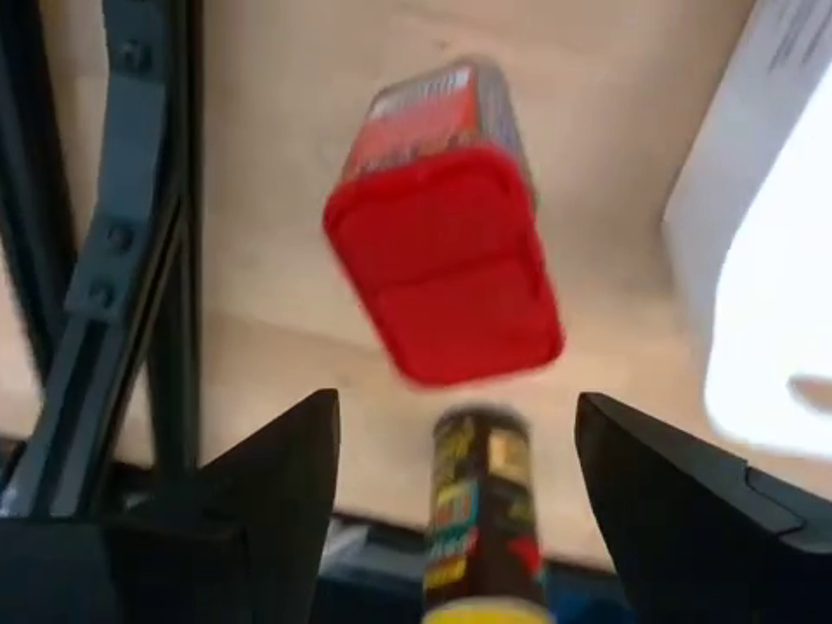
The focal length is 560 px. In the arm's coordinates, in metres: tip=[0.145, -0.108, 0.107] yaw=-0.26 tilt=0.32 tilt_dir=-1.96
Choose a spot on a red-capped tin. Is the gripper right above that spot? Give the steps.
Red-capped tin: pixel (444, 234)
Going straight down, the gripper lands at: (442, 302)
Gap right in the picture ≈ -0.001 m
Gap up in the picture ≈ 0.019 m
Picture right, in the arm's axes = (cos(yaw), sin(yaw)) = (cos(-0.26), sin(-0.26)) = (0.966, -0.257)
Picture up, in the arm's axes = (-sin(yaw), cos(yaw)) = (0.257, 0.966)
Move = gap right × picture right + gap up × picture up = -0.001 × (0.966, -0.257) + 0.019 × (0.257, 0.966) = (0.004, 0.019) m
Target = tip + move = (0.145, -0.108) + (0.004, 0.019) = (0.149, -0.089) m
Distance to move = √(0.004² + 0.019²) = 0.019 m
Lined up (within 0.02 m)? 0.019 < 0.02, so yes
